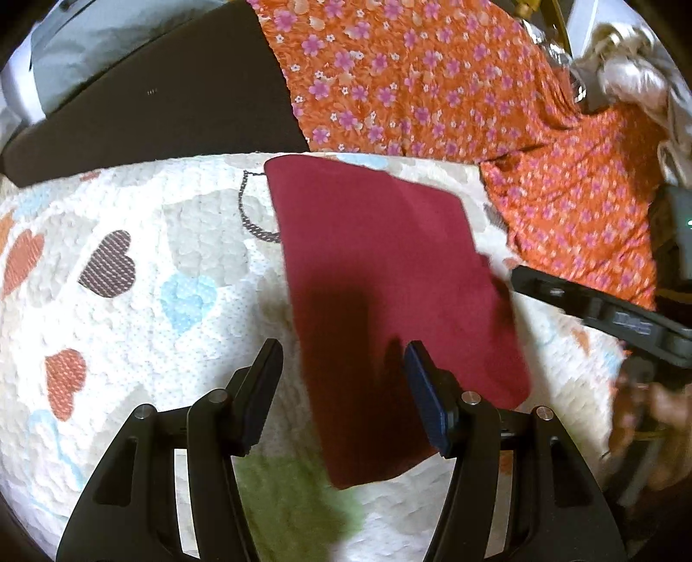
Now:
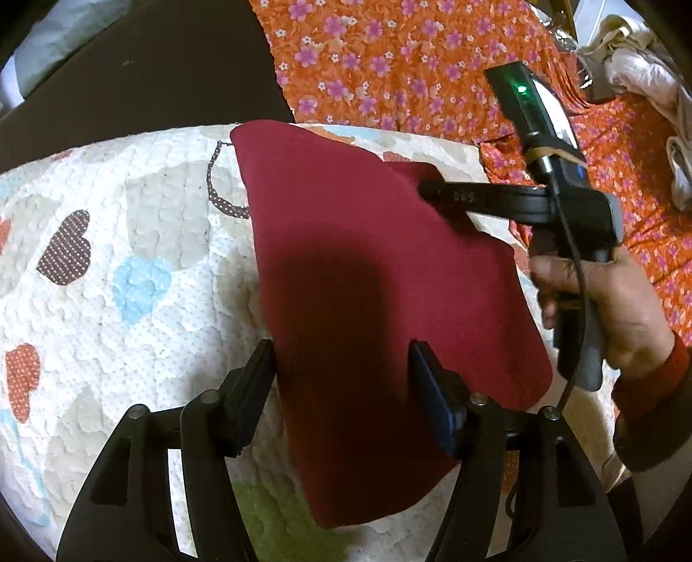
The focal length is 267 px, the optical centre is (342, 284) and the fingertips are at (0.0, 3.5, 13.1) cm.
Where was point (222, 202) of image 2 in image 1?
[255, 228]
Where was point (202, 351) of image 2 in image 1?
[248, 352]
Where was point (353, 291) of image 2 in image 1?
[371, 302]
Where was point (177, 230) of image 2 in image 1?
[217, 252]
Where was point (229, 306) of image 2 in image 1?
[269, 315]
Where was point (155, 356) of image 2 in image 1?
[206, 357]
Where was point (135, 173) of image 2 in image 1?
[170, 198]
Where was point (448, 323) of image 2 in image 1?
[446, 329]
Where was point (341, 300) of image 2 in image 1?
[363, 309]
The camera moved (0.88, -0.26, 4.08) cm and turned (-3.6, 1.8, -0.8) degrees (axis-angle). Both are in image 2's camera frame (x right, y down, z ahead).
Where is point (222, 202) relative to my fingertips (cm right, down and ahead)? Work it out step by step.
In image 1: (255, 228)
Lens distortion: too large to triangulate
Estimated depth ≈ 20.0 cm
Right of the camera ≈ -10.1 cm
Down from the camera ≈ -6.8 cm
Offset = (right, down, depth) − fingertips = (-10.1, -6.8, 20.0) − (0.0, 3.5, 13.1) = (-10.1, -10.3, 6.9) cm
Between the fingers? no
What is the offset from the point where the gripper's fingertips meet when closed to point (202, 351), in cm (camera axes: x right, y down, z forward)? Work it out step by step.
In image 1: (248, 352)
Lens distortion: too large to triangulate
Estimated depth ≈ 13.7 cm
Right of the camera ≈ -8.2 cm
Down from the camera ≈ 3.9 cm
Offset = (right, down, depth) − fingertips = (-8.2, 3.9, 13.7) − (0.0, 3.5, 13.1) = (-8.2, 0.4, 0.6) cm
Between the fingers? no
